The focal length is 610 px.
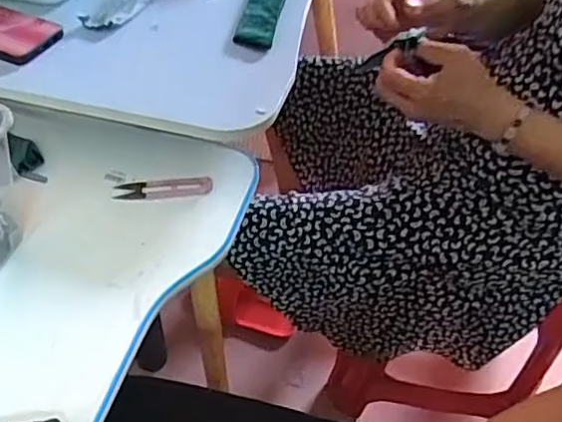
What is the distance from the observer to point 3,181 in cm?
62.4

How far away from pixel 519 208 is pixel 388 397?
460 millimetres

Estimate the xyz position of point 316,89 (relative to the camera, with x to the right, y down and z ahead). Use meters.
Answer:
(0.052, -0.200, 1.110)

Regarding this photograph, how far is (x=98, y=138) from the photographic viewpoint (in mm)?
710

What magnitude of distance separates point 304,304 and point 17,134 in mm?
474

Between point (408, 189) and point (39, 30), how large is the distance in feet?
1.623

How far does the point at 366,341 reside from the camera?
97.5 centimetres

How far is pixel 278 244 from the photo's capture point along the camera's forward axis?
0.828 meters

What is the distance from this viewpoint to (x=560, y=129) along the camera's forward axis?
2.339 ft

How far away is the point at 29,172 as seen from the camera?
64.9 cm

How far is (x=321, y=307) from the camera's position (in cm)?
93.5

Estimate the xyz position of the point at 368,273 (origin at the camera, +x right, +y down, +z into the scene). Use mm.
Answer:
(109, 85, 831)

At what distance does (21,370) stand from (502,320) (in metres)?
0.694

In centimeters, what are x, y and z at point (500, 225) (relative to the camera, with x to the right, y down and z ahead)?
(25.8, 2.4, 80.7)

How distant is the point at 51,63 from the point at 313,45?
3.339 ft

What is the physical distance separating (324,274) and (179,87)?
1.031 ft

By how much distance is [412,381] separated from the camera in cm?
109.2

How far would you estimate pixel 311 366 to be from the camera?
4.003 ft
